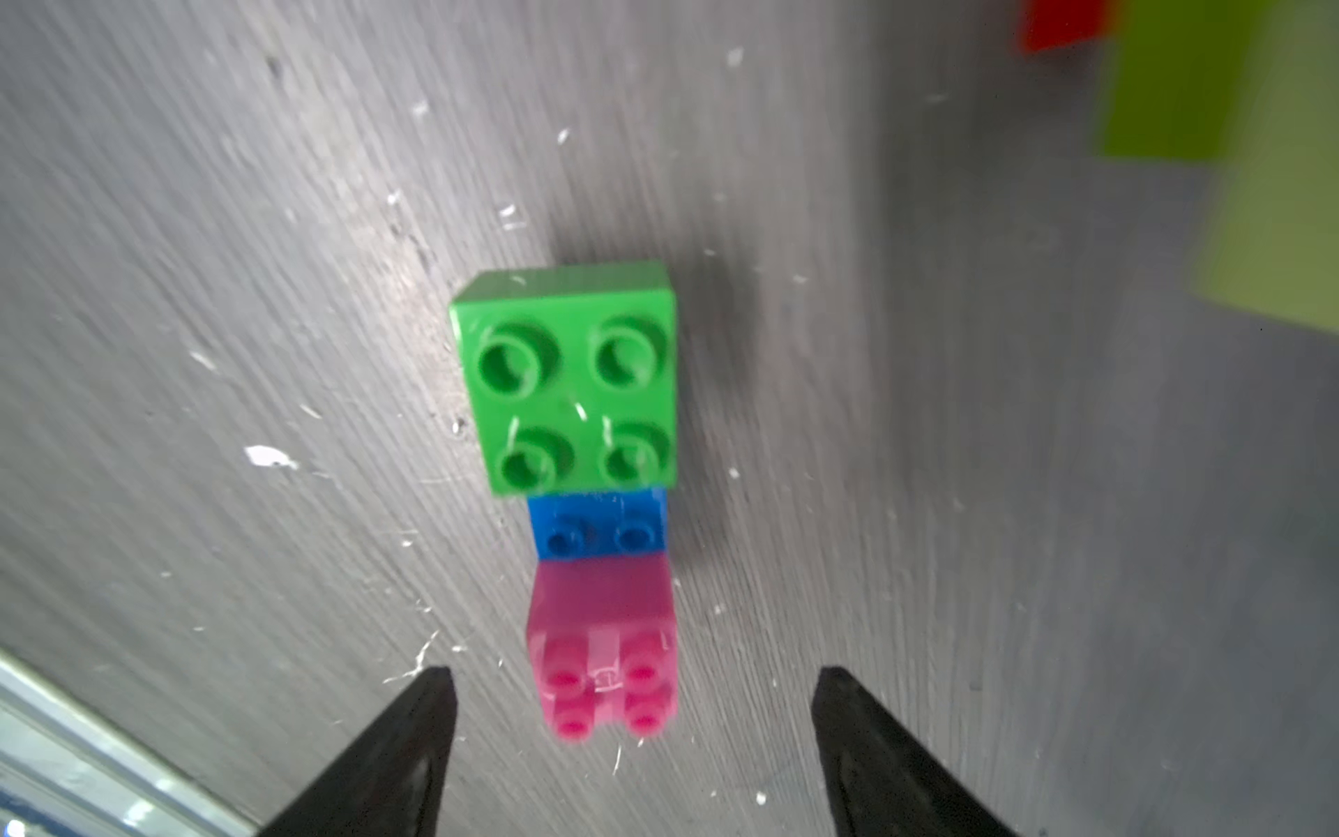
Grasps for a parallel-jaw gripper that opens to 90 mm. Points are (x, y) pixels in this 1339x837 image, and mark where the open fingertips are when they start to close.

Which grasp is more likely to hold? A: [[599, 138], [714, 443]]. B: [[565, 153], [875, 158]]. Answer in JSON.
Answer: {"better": "A", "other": "slips"}

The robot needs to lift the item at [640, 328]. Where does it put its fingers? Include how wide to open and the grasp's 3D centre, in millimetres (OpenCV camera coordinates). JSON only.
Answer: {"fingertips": [[451, 344], [719, 329]], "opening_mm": 55, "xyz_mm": [-13, -16, 96]}

